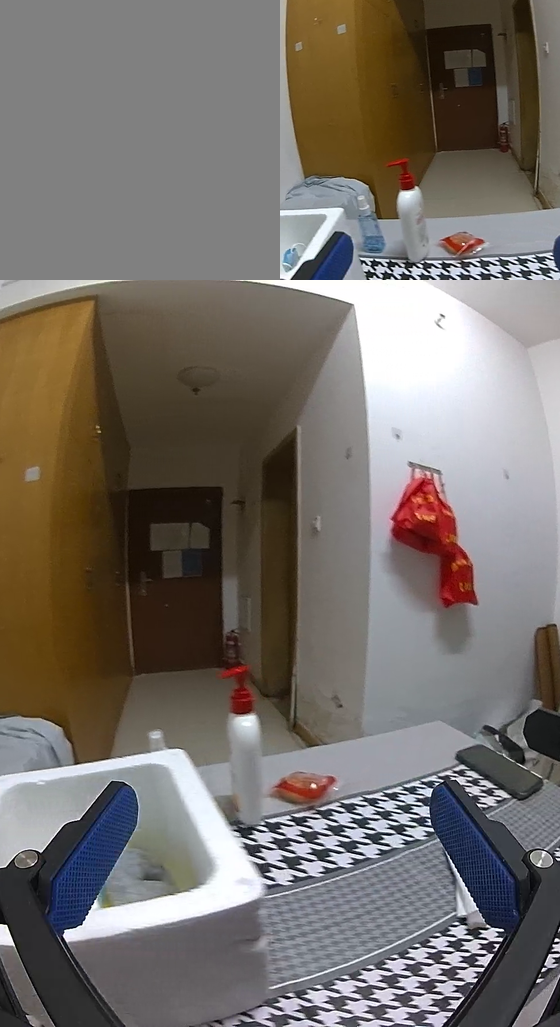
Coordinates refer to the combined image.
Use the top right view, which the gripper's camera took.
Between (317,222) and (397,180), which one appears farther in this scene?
(397,180)

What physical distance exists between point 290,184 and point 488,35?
3.408 m

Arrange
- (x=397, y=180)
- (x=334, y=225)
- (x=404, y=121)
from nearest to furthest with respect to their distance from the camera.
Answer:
(x=334, y=225), (x=397, y=180), (x=404, y=121)

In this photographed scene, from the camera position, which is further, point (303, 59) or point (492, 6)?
point (492, 6)

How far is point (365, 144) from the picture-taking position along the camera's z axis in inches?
60.12

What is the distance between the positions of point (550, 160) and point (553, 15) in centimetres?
108.8

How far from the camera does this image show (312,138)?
1.605 metres

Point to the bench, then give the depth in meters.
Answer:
(492, 231), 0.491 meters

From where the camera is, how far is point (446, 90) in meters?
3.840

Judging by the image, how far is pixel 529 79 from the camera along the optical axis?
8.210 ft

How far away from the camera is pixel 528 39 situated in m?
2.384

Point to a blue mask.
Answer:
[292,257]

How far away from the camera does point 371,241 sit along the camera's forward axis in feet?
1.572

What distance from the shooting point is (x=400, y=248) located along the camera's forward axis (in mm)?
482

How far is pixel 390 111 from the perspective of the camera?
2.013m

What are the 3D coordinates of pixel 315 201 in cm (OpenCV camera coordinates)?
(-64.6, 35.5, 135.7)

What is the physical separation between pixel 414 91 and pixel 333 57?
59.10 inches

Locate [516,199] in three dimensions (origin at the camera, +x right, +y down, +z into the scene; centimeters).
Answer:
(89.7, 55.1, 208.2)

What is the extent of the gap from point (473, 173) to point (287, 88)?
223.9cm
